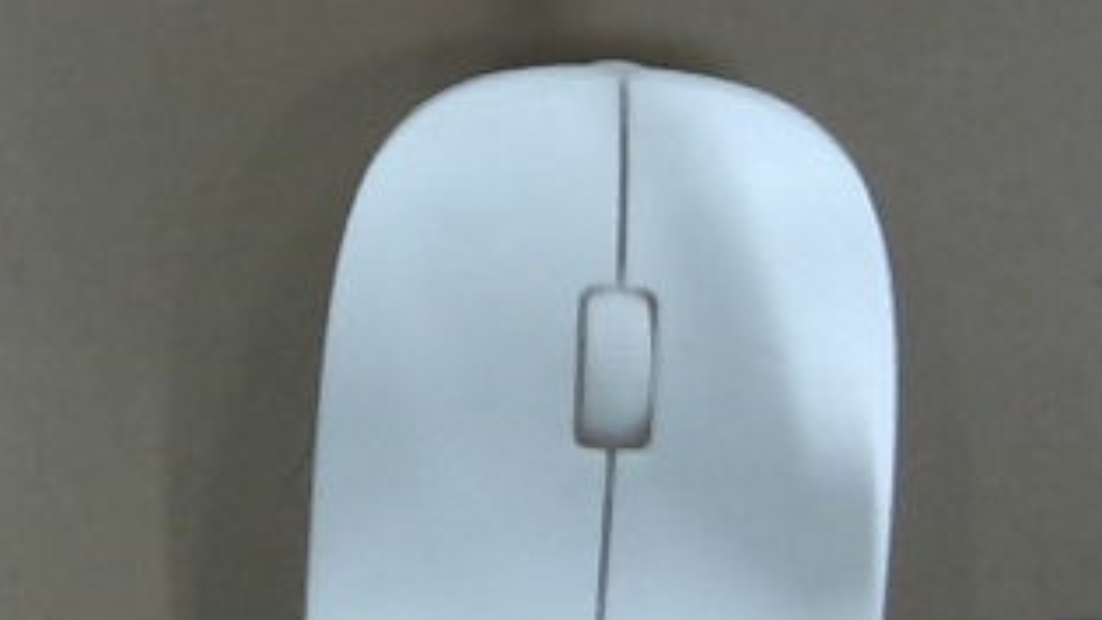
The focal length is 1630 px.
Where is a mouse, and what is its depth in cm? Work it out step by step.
Location: (606, 408)
Opposite edges: (314, 486), (890, 514)
Span in pixels = √((890 − 314)² + (514 − 486)²) = 577 px
Real span ≈ 6.0 cm
Distance = focal length × real span / span in pixels = 1630 × 6.0 / 577 = 16.9 cm
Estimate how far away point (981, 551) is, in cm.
18.7
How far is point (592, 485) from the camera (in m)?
0.168
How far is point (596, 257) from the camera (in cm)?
16.6
